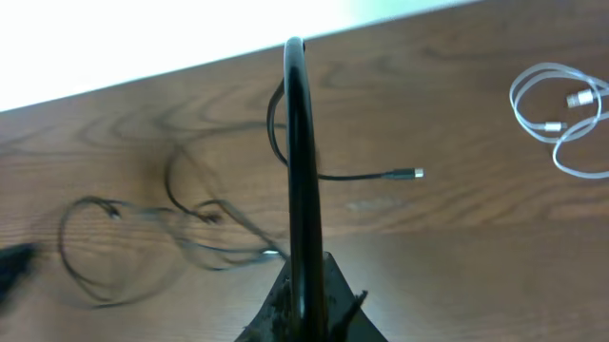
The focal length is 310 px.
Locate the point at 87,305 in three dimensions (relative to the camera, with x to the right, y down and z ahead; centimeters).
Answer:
(-39.9, 25.3, 56.9)

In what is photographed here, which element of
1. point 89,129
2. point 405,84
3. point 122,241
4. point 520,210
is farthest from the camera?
point 89,129

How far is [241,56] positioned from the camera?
584 millimetres

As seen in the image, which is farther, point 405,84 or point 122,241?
point 122,241

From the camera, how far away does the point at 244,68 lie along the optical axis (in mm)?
578

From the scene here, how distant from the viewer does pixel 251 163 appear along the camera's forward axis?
0.538 metres

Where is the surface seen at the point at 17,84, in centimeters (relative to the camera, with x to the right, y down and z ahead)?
(-58.3, -17.6, 62.8)

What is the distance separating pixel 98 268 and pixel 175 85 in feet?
1.249

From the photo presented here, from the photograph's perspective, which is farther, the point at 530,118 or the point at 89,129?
the point at 89,129

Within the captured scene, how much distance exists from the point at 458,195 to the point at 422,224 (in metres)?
0.067

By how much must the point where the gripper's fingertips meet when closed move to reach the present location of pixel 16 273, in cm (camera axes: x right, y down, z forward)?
(-30.5, 7.6, 23.3)

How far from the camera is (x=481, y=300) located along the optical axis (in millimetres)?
414

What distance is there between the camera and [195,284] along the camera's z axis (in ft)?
1.714

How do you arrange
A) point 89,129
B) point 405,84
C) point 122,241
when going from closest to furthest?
point 405,84 → point 122,241 → point 89,129

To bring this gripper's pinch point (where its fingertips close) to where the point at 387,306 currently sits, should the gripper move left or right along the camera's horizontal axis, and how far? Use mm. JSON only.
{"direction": "right", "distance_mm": 124}

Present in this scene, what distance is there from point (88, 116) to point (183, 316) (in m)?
0.465

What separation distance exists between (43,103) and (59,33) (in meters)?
0.291

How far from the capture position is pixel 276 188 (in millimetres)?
518

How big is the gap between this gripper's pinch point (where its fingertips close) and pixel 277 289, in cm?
1.7

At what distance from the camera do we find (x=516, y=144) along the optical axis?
0.439 m

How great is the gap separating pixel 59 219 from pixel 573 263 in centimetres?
87.5

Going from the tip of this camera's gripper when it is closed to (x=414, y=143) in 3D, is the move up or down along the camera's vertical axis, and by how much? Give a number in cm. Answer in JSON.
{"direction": "up", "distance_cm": 7.5}

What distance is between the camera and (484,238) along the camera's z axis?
0.427 m

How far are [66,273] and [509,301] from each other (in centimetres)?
75.8

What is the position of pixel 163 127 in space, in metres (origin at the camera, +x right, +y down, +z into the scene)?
(-0.270, -0.082, 0.600)

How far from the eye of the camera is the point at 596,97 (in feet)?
1.392

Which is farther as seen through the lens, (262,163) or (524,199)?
(262,163)
